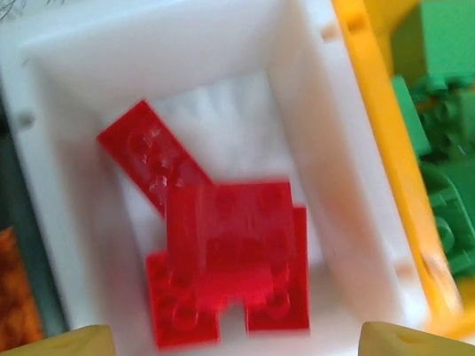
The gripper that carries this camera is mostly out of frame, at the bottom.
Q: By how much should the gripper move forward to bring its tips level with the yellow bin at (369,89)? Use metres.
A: 0.058 m
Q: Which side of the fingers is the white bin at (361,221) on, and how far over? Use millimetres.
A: right by 47 mm
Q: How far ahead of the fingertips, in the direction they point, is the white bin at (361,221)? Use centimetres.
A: 4.6 cm
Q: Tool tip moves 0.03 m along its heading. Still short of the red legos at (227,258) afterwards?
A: yes
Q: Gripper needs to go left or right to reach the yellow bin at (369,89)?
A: right
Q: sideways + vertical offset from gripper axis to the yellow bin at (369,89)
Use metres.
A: right by 0.047 m, up by 0.058 m
